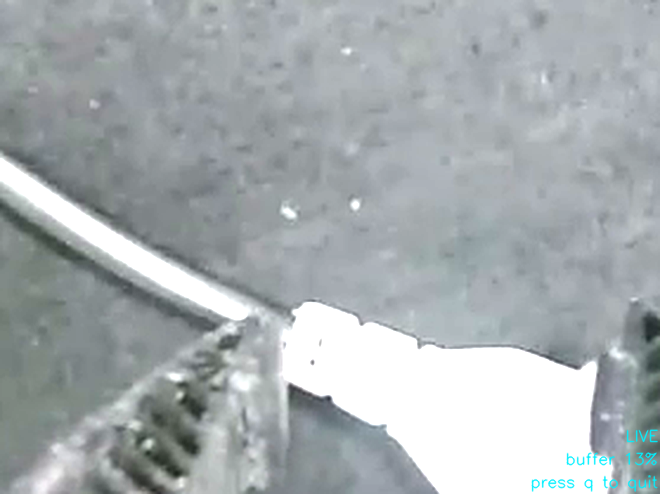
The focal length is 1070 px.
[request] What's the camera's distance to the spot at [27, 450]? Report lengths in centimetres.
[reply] 12cm.
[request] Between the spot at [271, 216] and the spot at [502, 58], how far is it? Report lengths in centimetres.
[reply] 3cm.
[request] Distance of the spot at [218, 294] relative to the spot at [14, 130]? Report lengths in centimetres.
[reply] 3cm.
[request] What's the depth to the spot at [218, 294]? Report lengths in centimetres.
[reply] 12cm.
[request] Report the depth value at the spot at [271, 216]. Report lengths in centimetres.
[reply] 12cm.
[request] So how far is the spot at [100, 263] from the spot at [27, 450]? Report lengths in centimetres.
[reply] 2cm.
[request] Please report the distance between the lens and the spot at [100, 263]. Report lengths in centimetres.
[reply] 12cm.
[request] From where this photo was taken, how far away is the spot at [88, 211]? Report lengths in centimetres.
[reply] 12cm.
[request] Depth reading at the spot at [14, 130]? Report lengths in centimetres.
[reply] 12cm.
